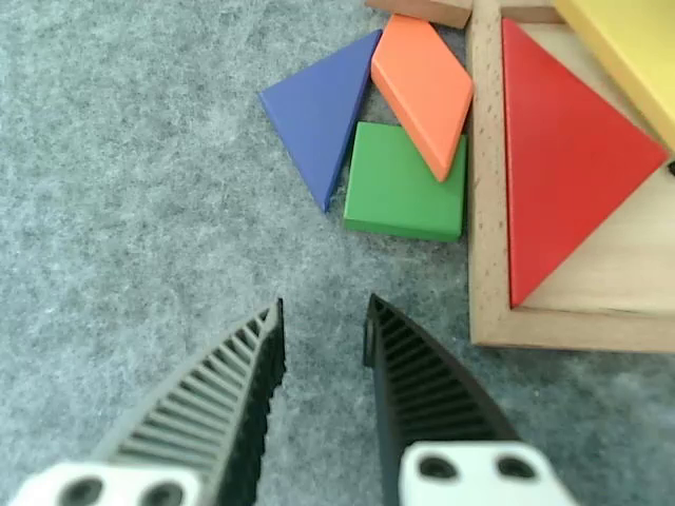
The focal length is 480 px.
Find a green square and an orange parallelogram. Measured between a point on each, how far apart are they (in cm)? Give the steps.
Green square: at (403, 190), depth ≈ 14.1 cm
Orange parallelogram: at (424, 89), depth ≈ 14.6 cm
Offset in the image plane ≈ 3.2 cm
Depth offset = 14.6 − 14.1 = 0.5 cm
Total distance = √(offset in the image plane² + depth offset²) = √(3.2² + 0.5²) = 3.2 cm
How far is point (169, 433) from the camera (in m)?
0.09
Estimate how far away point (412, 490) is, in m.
0.07
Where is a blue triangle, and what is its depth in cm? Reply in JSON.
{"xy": [317, 117], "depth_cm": 15.0}
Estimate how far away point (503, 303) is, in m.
0.13
